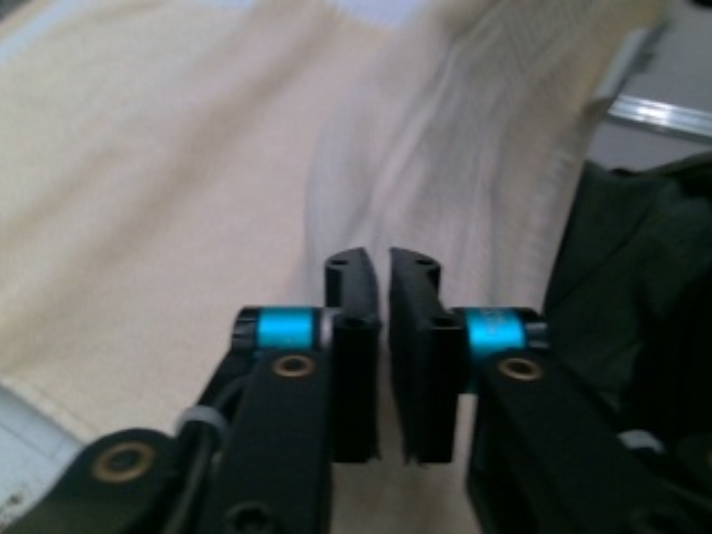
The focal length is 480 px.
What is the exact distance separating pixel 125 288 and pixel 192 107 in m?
0.155

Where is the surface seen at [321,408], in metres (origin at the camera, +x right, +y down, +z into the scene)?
(-0.004, 0.018, 0.061)

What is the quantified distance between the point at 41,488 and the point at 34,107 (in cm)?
29.8

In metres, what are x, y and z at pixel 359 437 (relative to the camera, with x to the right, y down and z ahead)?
(0.000, 0.030, 0.084)

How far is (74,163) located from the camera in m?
0.326

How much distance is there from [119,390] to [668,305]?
1.045ft

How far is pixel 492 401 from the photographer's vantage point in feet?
0.222

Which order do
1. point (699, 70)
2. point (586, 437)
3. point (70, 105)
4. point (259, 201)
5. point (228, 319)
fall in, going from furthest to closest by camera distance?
point (699, 70), point (70, 105), point (259, 201), point (228, 319), point (586, 437)

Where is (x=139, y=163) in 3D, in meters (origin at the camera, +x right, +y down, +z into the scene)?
(-0.148, -0.071, 0.322)

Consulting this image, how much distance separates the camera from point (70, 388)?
0.234 meters

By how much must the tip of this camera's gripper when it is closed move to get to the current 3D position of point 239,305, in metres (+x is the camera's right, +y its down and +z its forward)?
(-0.066, 0.013, 0.142)

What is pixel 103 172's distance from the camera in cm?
31.9

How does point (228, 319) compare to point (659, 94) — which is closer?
point (228, 319)

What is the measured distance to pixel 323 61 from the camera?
14.71 inches

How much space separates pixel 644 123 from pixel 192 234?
1.324 metres

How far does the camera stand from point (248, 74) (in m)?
0.370

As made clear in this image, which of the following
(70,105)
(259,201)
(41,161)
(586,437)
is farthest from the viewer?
(70,105)

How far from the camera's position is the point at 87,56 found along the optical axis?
40.4 cm

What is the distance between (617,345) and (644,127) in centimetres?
117.0

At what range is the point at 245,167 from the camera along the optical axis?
1.026ft

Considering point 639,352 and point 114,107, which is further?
point 114,107

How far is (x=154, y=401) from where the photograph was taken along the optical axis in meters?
0.228

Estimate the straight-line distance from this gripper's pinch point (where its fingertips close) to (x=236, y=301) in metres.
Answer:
0.159

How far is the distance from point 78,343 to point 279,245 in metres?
0.119

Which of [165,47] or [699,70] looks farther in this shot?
[699,70]

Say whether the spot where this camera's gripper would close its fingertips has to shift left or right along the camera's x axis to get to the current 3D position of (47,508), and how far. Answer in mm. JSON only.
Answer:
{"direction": "left", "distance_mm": 36}

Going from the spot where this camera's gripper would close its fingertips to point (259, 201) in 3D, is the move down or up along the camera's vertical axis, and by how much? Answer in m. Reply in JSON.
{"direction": "up", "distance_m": 0.048}
